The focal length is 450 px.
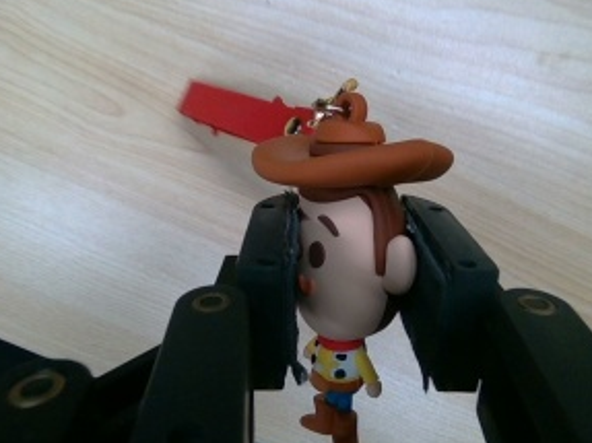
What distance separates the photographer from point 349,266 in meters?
0.091

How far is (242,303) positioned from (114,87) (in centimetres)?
19.6

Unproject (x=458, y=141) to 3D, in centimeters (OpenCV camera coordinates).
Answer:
(8.3, -4.1, 22.5)

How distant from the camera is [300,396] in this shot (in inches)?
9.38

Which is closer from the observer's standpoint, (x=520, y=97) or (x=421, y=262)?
(x=421, y=262)

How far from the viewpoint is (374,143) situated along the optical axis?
0.305 ft

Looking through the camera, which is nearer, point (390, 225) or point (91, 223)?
point (390, 225)

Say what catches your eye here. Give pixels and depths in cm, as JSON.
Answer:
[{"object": "red strap", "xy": [229, 112], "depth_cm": 21.3}, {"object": "small cowboy figure keychain", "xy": [343, 279], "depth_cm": 9.1}]

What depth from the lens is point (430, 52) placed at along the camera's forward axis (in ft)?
0.729

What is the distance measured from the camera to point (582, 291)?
22.9 cm

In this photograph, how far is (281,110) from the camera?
0.680 ft

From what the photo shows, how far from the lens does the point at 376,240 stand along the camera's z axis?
90 mm

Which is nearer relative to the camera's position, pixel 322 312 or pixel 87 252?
pixel 322 312

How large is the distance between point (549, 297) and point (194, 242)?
0.187 metres

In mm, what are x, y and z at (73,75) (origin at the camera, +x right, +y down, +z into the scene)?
(-114, -75, 231)

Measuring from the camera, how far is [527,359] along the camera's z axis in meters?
0.060

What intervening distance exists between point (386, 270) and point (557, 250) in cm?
18.2

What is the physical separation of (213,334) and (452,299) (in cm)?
3.9
